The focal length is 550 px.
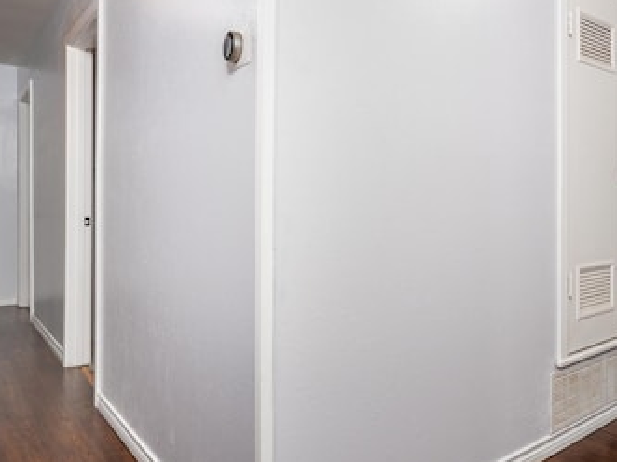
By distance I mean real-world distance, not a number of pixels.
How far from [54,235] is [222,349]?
2827 millimetres

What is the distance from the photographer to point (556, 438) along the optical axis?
7.37 feet

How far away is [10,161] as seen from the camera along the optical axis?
20.2ft

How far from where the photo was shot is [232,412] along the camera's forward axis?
1678mm

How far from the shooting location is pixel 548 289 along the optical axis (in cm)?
219

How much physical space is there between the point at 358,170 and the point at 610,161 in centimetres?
152

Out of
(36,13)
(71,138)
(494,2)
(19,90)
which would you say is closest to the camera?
(494,2)

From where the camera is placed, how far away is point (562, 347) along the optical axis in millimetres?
2233

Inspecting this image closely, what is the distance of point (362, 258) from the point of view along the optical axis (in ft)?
5.42

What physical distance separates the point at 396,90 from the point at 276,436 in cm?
105

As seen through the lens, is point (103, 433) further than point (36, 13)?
No

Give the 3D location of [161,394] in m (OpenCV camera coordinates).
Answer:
(-0.52, 0.60, 2.23)

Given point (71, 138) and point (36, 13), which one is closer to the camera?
point (71, 138)

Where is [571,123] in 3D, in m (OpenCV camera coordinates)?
(1.14, -0.46, 2.23)

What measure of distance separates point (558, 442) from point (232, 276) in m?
1.59

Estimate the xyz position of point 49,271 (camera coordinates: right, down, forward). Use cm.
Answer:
(-181, 27, 438)

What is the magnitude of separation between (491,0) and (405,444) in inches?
62.4

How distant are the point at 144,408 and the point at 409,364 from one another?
1.19m

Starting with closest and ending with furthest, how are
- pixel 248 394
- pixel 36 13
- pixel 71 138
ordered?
pixel 248 394 < pixel 71 138 < pixel 36 13

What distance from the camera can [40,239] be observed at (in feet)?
15.6

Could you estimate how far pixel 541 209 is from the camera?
2.14m

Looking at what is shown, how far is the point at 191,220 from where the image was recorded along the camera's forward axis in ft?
6.35

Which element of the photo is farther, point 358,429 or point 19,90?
point 19,90
